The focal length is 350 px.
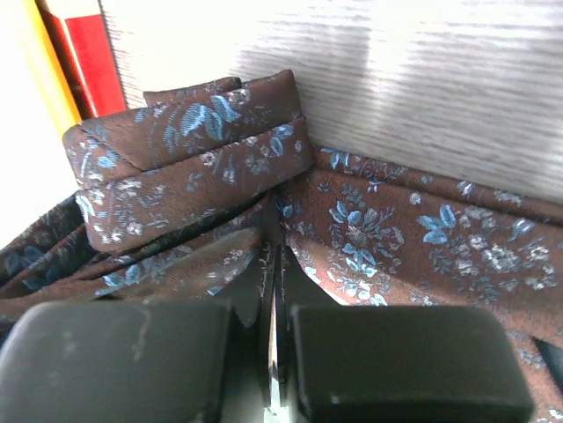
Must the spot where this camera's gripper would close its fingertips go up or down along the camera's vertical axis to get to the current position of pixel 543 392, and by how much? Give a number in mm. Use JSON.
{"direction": "down", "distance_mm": 36}

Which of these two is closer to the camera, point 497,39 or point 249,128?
point 497,39

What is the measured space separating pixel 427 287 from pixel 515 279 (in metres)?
0.03

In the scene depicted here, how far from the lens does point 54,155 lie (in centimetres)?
19.4

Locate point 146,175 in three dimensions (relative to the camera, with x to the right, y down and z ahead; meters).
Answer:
(-0.036, -0.009, 0.090)

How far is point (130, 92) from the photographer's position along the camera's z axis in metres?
0.20

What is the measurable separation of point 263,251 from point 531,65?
97mm

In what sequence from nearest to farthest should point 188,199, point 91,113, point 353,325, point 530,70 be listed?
point 353,325 < point 530,70 < point 188,199 < point 91,113

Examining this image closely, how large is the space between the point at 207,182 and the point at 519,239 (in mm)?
84

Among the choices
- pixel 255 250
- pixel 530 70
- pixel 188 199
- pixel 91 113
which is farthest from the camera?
pixel 91 113

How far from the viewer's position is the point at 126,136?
0.286 ft

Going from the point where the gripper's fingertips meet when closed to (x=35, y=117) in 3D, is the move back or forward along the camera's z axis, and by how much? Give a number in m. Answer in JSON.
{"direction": "forward", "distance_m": 0.033}

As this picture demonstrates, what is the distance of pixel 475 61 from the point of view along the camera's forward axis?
0.262 ft

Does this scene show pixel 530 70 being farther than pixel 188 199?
No

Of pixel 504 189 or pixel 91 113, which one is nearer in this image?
pixel 504 189

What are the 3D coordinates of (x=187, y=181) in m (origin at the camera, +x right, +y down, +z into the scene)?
(-0.026, -0.008, 0.095)

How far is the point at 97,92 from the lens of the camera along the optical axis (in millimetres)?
197

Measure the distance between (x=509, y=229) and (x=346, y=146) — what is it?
0.05 meters

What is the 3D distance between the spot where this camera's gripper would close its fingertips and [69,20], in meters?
0.16

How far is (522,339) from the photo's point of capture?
0.10 m

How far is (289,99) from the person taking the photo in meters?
0.11

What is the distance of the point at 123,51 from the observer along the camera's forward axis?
0.19 m

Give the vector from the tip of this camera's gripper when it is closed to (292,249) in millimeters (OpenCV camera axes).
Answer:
(7, -1, -2)

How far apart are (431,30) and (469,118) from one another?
24 millimetres

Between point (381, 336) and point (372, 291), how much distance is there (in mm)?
98

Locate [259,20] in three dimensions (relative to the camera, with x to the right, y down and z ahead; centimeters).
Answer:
(-0.8, -6.4, 11.6)

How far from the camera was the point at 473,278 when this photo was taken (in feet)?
0.32
